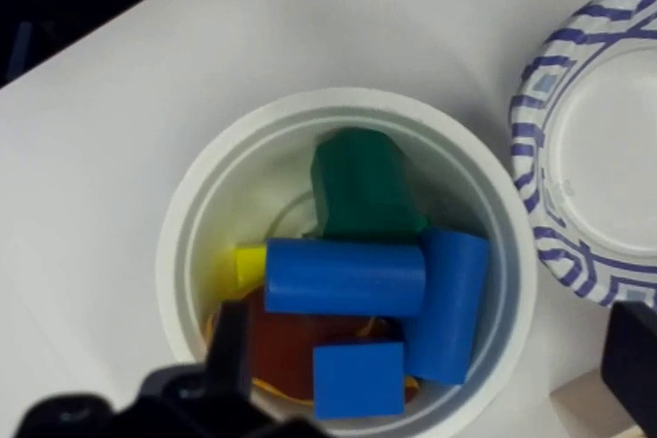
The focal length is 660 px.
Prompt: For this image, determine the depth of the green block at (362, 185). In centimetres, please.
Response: 27 centimetres

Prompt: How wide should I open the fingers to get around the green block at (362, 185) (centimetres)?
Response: 4 centimetres

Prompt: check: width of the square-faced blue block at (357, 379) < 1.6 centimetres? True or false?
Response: False

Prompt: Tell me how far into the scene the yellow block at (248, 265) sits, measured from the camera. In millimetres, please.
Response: 295 millimetres

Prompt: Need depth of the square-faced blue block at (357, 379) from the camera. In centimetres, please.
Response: 27 centimetres

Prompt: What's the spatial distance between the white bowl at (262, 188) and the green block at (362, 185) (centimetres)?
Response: 5 centimetres

